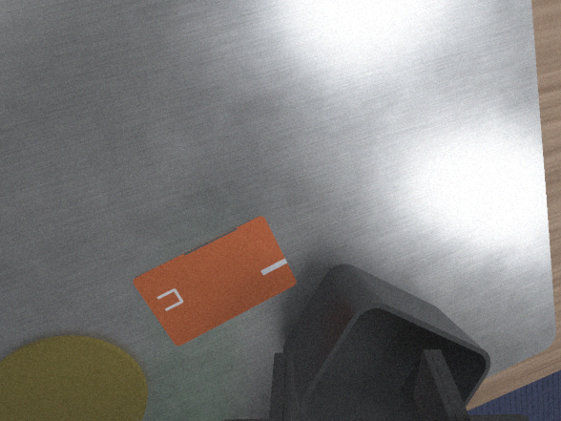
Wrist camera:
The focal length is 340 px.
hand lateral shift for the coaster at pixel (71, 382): 15 centimetres to the left
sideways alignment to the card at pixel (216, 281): 7 centimetres to the left
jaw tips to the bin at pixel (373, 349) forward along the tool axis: 10 centimetres
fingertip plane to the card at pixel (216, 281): 10 centimetres
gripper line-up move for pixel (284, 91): 3 centimetres to the left and 6 centimetres up
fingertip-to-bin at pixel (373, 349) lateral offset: 4 centimetres to the right
